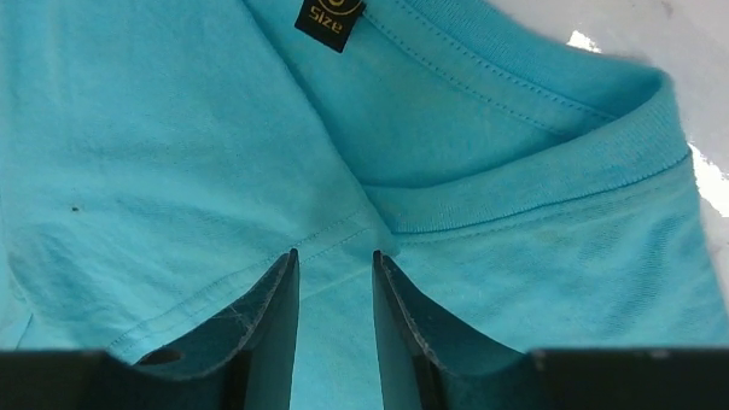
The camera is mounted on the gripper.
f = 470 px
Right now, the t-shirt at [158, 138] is 3.1 inches from the gripper tips.
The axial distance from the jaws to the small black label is 1.6 inches.
